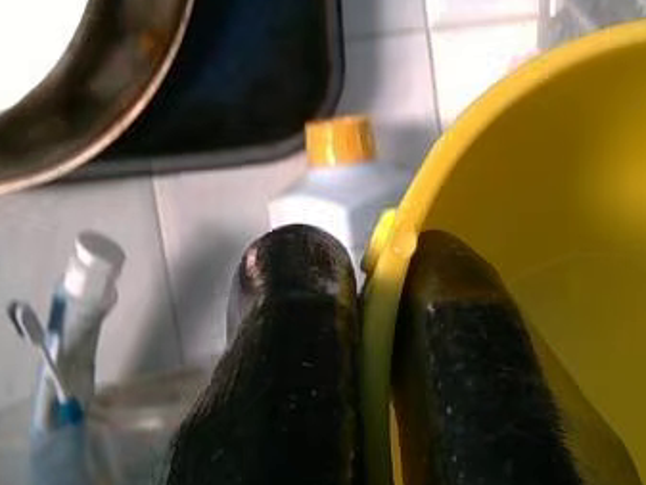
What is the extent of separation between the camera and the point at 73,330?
41.8 centimetres

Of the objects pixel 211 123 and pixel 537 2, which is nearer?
pixel 211 123

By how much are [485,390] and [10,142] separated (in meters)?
0.398

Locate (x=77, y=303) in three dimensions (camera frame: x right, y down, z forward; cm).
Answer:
(-13.2, 3.3, 41.3)

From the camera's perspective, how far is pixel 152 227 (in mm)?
496

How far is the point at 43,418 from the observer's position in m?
0.432

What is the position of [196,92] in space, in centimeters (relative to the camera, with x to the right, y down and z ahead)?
(-7.3, -8.7, 43.9)

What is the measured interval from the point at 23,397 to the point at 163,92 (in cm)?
22.1

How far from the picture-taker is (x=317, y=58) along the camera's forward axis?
0.455m

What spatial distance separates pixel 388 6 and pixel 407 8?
1.3 cm

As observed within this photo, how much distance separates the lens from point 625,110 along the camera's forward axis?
0.127 m

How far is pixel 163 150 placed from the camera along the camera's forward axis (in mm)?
452

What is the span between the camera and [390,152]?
0.520 metres

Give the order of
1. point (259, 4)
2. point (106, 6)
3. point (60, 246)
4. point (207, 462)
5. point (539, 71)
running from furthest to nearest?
point (60, 246) → point (259, 4) → point (106, 6) → point (539, 71) → point (207, 462)

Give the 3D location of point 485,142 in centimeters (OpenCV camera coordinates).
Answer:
(2.2, -1.3, 10.2)

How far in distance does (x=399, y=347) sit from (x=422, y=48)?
1.489 ft

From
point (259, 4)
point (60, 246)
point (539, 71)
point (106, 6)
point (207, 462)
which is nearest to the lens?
point (207, 462)

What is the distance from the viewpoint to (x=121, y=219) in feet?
1.613

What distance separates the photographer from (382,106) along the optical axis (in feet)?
1.685

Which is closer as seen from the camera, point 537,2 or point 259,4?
point 259,4

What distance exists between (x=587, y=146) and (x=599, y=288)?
29mm

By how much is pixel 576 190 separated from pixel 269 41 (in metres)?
0.333

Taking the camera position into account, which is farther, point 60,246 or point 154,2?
point 60,246
